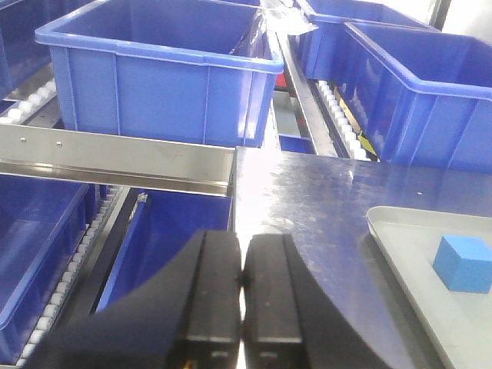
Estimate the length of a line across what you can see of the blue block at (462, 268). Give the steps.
True size: about 4.9 cm
Opposite edges: (461, 291), (465, 236)
Size in pixels = sqrt((465 - 461)^2 + (291 - 236)^2) = 55 px
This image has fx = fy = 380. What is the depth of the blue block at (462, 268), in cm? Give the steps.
Distance = focal length * true size / size in pixels = 380 * 4.9 / 55 = 33.9 cm
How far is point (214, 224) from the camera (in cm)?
125.5
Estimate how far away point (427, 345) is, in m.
0.294
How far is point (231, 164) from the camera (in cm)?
62.7
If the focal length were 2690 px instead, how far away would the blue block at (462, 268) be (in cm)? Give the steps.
Distance = focal length * true size / size in pixels = 2690 * 4.9 / 55 = 239.7 cm
